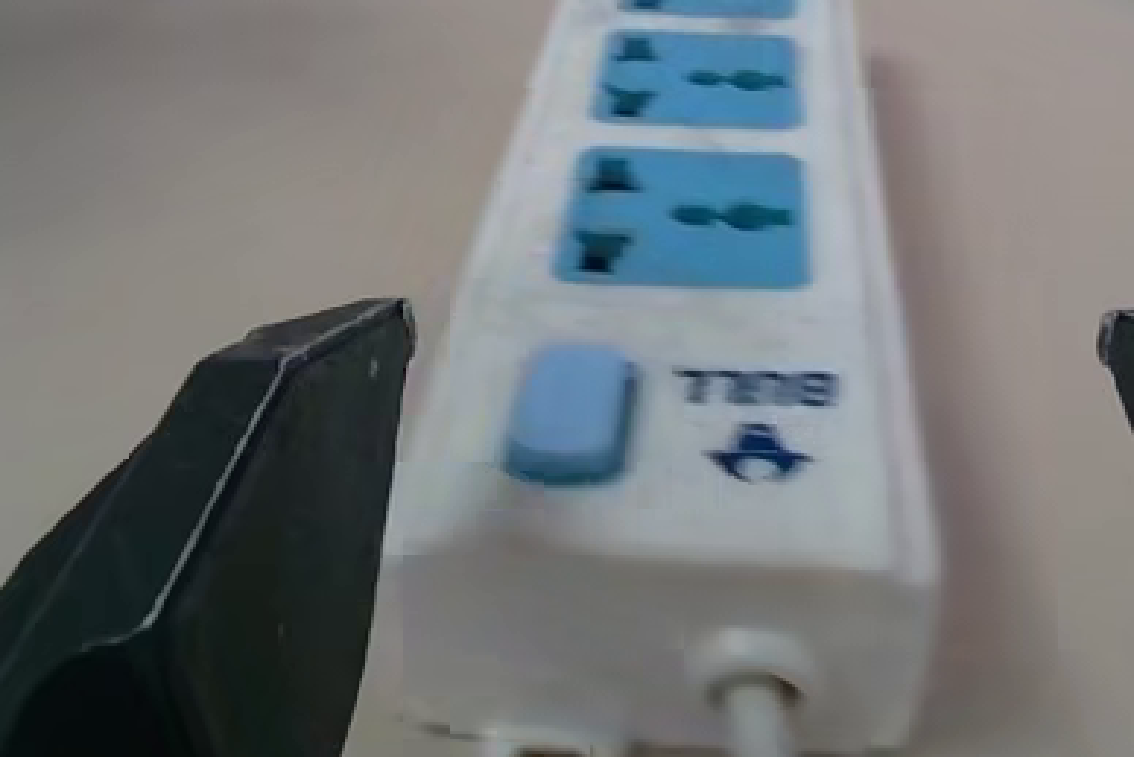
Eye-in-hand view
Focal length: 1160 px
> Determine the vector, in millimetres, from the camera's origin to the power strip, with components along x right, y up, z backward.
(-1, -29, -122)
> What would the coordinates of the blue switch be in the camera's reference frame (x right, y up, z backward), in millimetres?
(-11, -21, -125)
